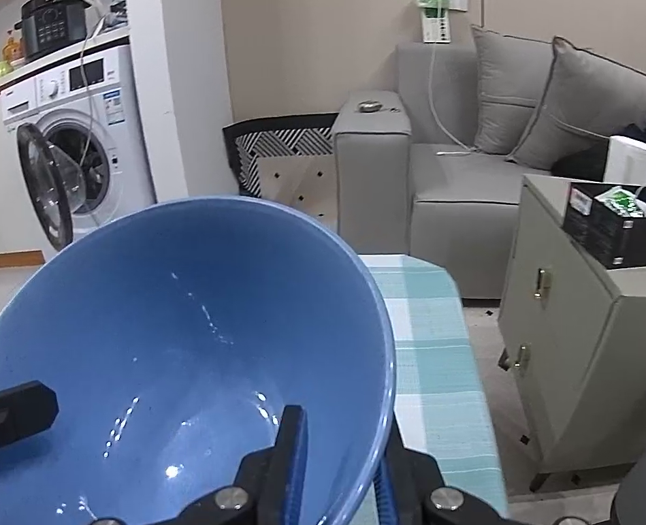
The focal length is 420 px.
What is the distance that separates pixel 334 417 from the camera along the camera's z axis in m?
0.138

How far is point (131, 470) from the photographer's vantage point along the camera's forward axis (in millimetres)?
162

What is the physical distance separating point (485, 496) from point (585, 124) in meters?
1.160

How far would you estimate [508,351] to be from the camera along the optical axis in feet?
2.716

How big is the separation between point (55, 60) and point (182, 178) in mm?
689

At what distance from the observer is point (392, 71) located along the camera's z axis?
5.084 ft

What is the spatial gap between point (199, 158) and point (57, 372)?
137.9cm

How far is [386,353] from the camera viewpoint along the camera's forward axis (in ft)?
0.361

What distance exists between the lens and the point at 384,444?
3.65 inches

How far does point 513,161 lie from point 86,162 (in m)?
1.450

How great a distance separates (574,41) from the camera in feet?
4.375

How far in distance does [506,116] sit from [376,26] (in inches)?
24.76

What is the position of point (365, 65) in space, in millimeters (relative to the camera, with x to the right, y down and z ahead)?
(166, -803, 1553)

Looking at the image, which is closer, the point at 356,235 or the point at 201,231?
the point at 201,231

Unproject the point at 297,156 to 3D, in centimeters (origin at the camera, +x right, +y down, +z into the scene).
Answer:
(-11.4, -46.3, 179.0)

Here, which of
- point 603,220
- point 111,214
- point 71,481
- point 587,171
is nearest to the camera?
point 71,481

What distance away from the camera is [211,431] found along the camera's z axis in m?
0.179

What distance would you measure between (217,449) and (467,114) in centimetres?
153.7

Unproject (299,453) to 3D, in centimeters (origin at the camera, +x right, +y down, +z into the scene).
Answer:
(-0.6, 4.6, 9.5)

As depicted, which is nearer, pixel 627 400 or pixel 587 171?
pixel 627 400

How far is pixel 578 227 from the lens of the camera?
49.8 cm

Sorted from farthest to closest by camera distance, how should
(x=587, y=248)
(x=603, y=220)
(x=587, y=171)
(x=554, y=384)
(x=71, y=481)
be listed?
1. (x=587, y=171)
2. (x=554, y=384)
3. (x=587, y=248)
4. (x=603, y=220)
5. (x=71, y=481)

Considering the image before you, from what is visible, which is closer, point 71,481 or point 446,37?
point 71,481
